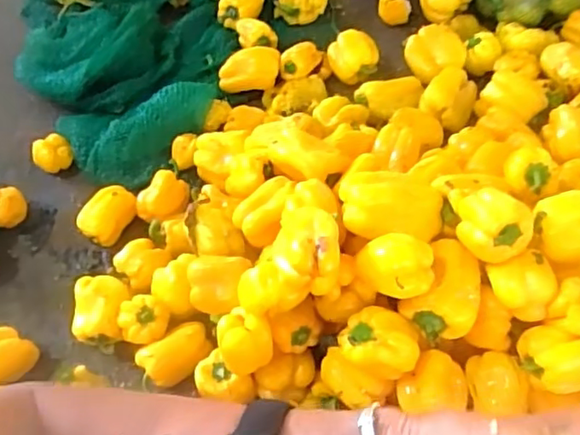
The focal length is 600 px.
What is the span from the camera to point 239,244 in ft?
2.68

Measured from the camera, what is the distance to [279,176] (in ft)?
2.74

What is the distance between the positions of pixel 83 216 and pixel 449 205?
53.8 centimetres

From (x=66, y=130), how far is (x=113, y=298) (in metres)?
0.38

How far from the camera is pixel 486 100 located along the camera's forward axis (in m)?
1.05

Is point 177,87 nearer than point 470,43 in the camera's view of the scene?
Yes

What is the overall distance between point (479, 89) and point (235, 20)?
503 mm

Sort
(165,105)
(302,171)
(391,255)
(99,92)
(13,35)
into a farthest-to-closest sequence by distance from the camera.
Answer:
(13,35)
(99,92)
(165,105)
(302,171)
(391,255)

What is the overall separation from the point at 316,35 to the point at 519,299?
781mm

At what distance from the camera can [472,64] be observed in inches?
44.64

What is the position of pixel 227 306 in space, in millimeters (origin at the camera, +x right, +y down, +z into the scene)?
(-80, 113, 761)

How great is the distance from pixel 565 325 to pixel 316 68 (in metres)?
0.67

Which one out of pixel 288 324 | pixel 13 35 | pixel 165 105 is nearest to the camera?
pixel 288 324

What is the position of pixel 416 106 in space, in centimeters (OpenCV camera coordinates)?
(22.4, -19.7, 106.1)

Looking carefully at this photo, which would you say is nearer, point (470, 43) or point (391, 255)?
point (391, 255)

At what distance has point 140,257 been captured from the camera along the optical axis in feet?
2.79

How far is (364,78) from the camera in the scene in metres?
1.13

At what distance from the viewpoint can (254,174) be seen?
87.1 cm

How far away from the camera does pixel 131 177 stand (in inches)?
40.35

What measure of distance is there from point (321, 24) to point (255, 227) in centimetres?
61.5

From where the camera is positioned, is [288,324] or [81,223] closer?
[288,324]

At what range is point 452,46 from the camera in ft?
3.59

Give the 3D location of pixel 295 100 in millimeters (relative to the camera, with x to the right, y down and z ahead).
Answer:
(10, -209, 1066)
